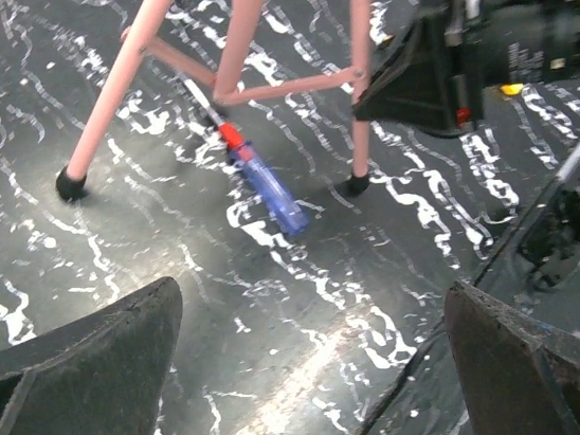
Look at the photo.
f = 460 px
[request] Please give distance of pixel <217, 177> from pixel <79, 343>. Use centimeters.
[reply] Roughly 34.0 cm.
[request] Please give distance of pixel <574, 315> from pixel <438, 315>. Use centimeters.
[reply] Roughly 18.1 cm.
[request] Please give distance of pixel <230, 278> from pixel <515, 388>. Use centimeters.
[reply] Roughly 32.1 cm.
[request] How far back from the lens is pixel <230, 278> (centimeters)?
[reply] Roughly 39.7 cm from the viewpoint.
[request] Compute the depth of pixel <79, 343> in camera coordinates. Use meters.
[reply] I'd estimate 0.092 m.
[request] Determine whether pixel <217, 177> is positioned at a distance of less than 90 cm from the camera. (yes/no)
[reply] Yes
